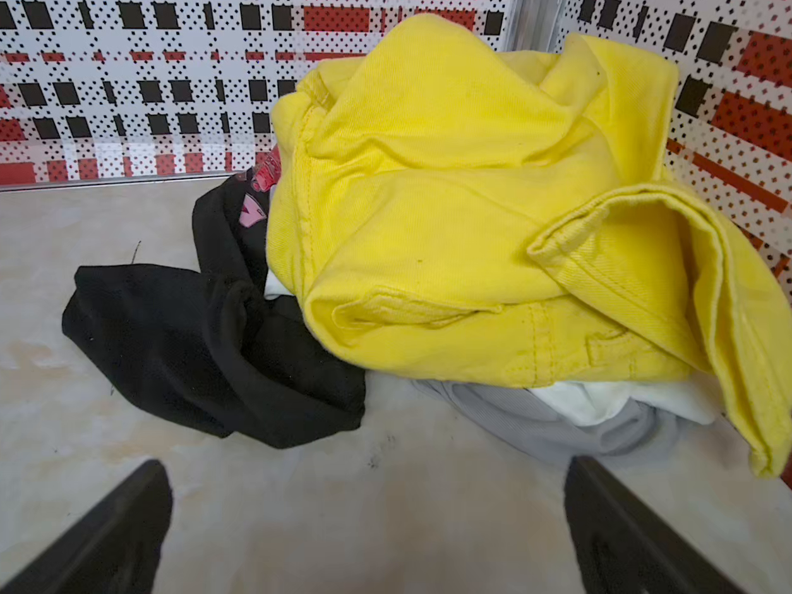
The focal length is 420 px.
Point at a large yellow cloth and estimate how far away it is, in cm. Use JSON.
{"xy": [493, 244], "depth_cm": 19.5}
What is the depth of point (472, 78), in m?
0.24
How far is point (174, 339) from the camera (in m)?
0.25
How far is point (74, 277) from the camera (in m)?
0.28
